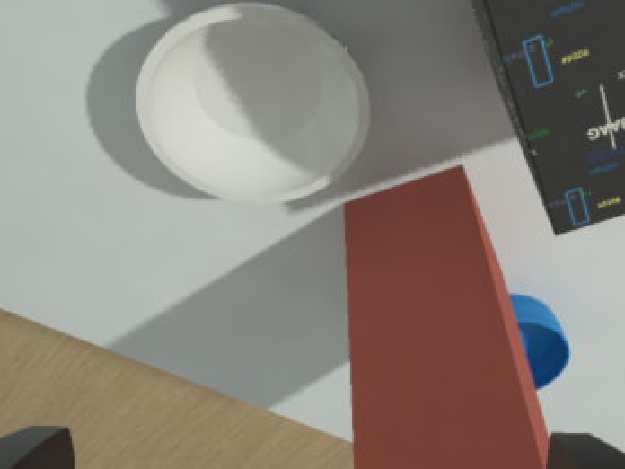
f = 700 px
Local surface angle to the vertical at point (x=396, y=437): 0°
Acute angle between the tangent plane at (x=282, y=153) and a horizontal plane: 44°
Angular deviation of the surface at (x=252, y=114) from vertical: 90°
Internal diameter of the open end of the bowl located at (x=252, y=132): 74 millimeters
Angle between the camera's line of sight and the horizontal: 47°
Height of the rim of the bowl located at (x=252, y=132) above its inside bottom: 19 millimeters
